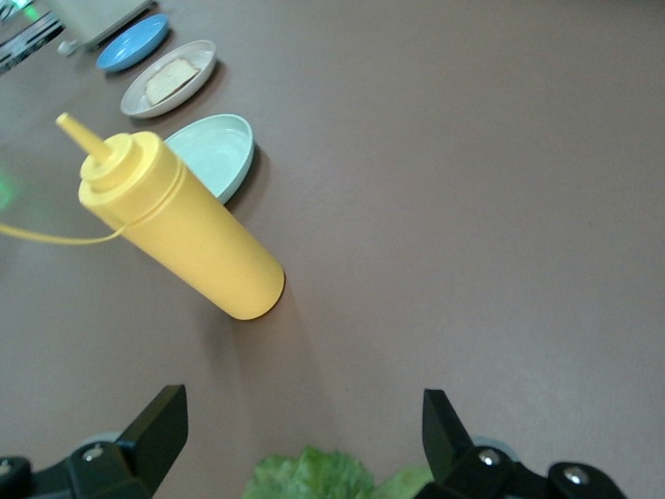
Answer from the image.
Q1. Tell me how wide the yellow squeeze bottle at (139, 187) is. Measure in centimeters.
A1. About 6cm, judging by the image.

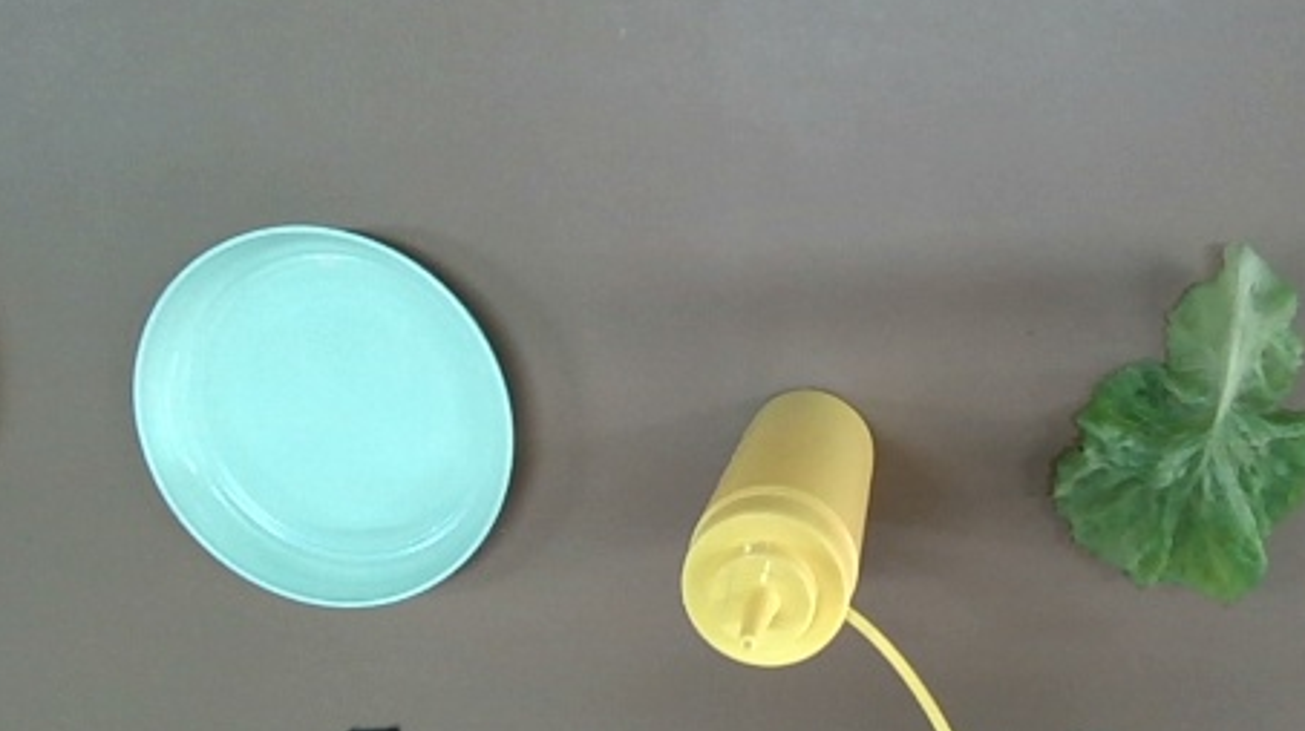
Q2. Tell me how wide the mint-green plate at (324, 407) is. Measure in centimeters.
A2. About 20cm, judging by the image.

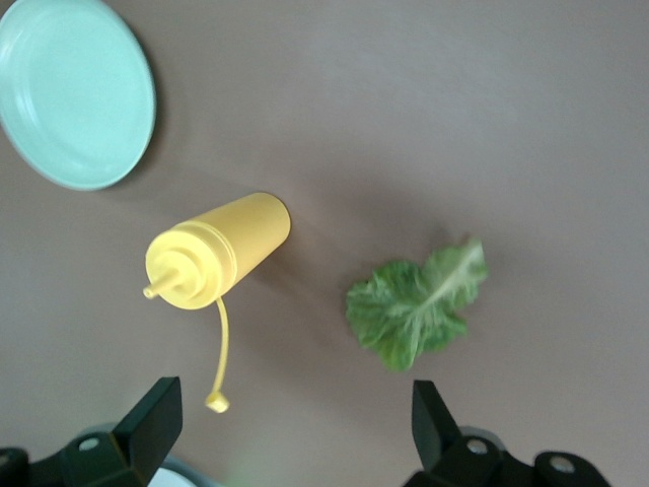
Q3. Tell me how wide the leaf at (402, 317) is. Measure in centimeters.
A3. About 10cm, judging by the image.

